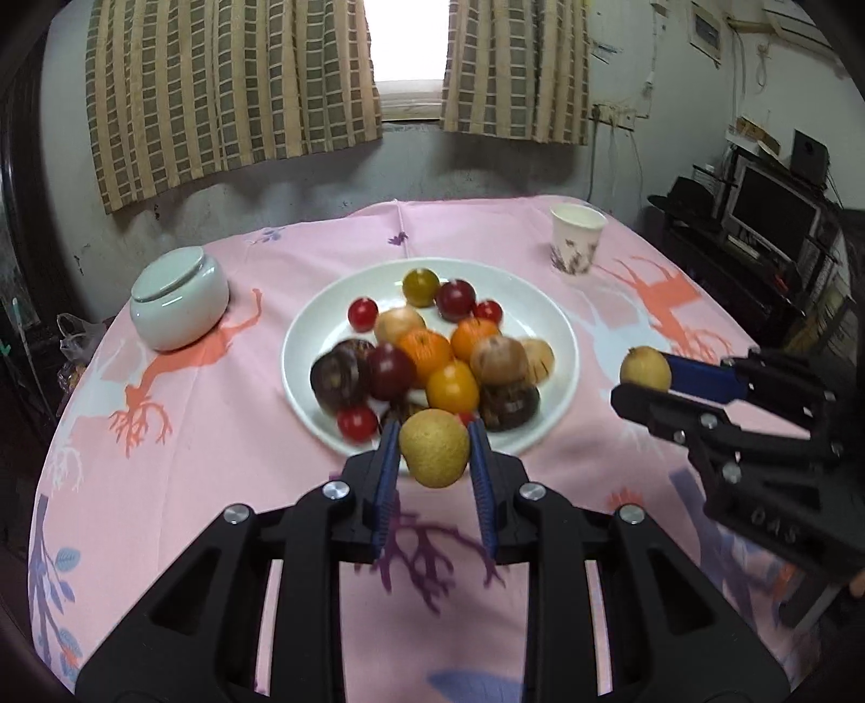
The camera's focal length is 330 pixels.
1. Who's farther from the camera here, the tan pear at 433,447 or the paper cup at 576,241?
It's the paper cup.
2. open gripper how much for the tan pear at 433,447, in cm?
About 2.3 cm, judging by the image.
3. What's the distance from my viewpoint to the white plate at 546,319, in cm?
Looks like 30.8 cm.
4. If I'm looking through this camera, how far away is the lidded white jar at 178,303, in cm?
Roughly 27.8 cm from the viewpoint.
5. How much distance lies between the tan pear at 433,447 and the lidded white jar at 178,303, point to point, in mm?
I get 333 mm.
